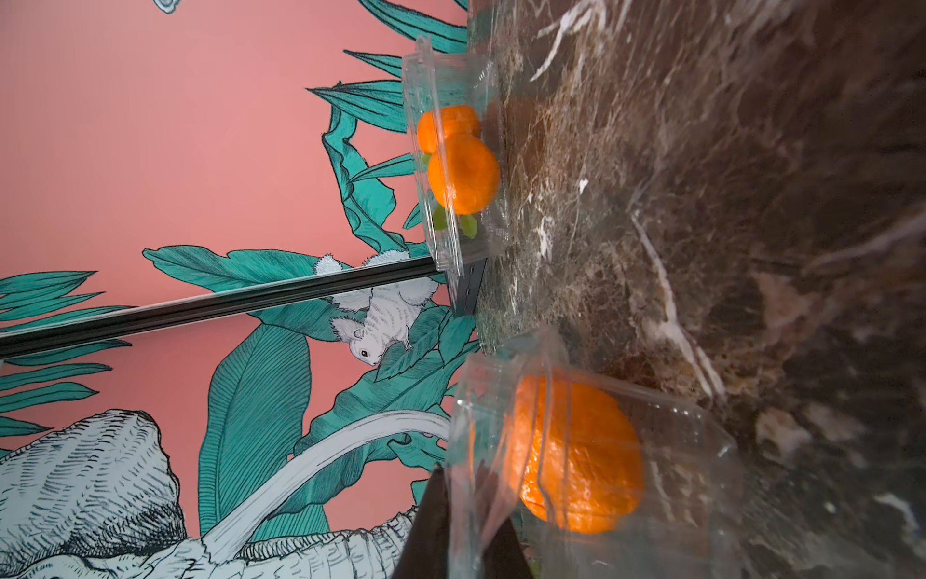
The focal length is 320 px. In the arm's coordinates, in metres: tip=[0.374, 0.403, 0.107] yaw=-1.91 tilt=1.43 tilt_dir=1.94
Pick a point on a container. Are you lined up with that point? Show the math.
Container: pixel (680, 449)
Where the gripper would land if lowered vertically: (745, 420)
Gap right in the image ≈ 0.007 m (measured in the arm's xy plane; from this camera angle, the point appears left of the landing spot)
Gap up in the image ≈ -0.032 m
Image right, in the arm's axes = (cos(yaw), sin(yaw)) = (cos(-1.91), sin(-1.91)) = (-0.333, -0.943)
Image up, in the arm's axes = (-sin(yaw), cos(yaw)) = (0.943, -0.333)
Move = gap right * image right + gap up * image up = 0.007 * (-0.333, -0.943) + (-0.032) * (0.943, -0.333) = (-0.033, 0.004) m
Goal = tip + move = (0.374, 0.403) + (-0.033, 0.004) = (0.341, 0.407) m
Length of the move = sqrt((-0.033)^2 + 0.004^2) = 0.033 m
Lined up (within 0.02 m)? 0.033 >= 0.02, so no
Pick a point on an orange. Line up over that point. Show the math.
Orange: pixel (458, 117)
Where the gripper would land if lowered vertically: (745, 420)
Gap right in the image ≈ -0.253 m
Gap up in the image ≈ -0.095 m (measured in the arm's xy plane; from this camera angle, the point appears above the landing spot)
Image right, in the arm's axes = (cos(yaw), sin(yaw)) = (cos(-1.91), sin(-1.91)) = (-0.333, -0.943)
Image up, in the arm's axes = (-sin(yaw), cos(yaw)) = (0.943, -0.333)
Move = gap right * image right + gap up * image up = -0.253 * (-0.333, -0.943) + (-0.095) * (0.943, -0.333) = (-0.005, 0.270) m
Goal = tip + move = (0.374, 0.403) + (-0.005, 0.270) = (0.369, 0.673) m
Length of the move = sqrt((-0.005)^2 + 0.270^2) = 0.270 m
Lined up to begin with (within 0.02 m)? 0.270 >= 0.02, so no
